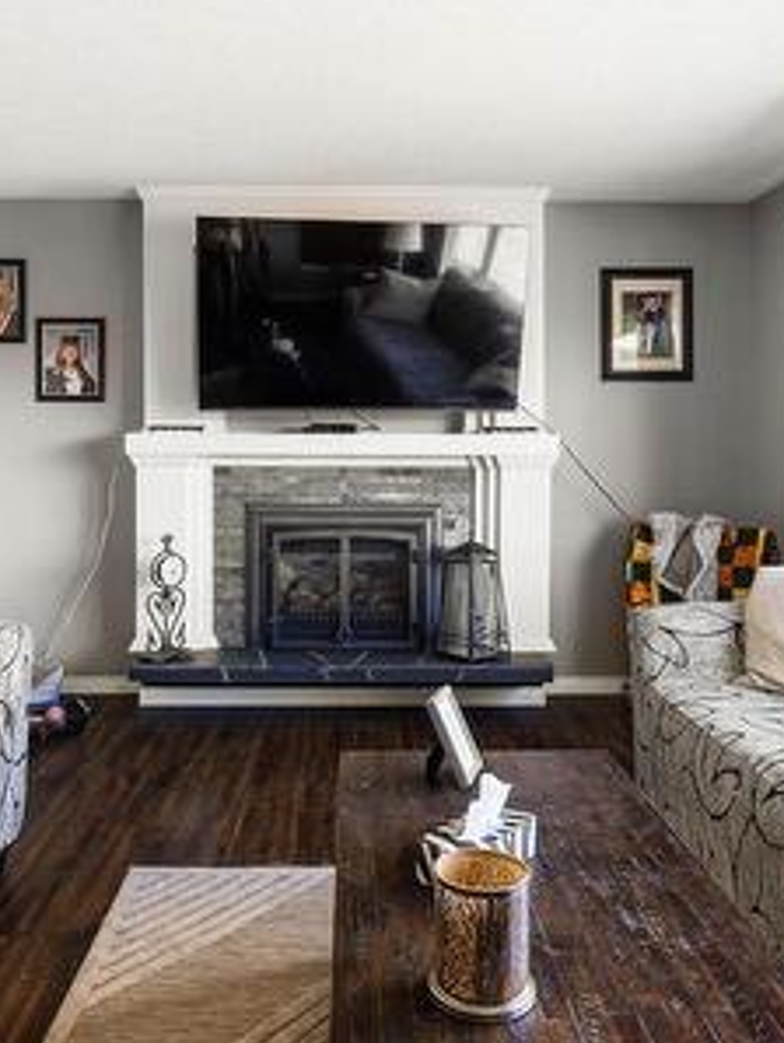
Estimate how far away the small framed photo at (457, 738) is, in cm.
192.7
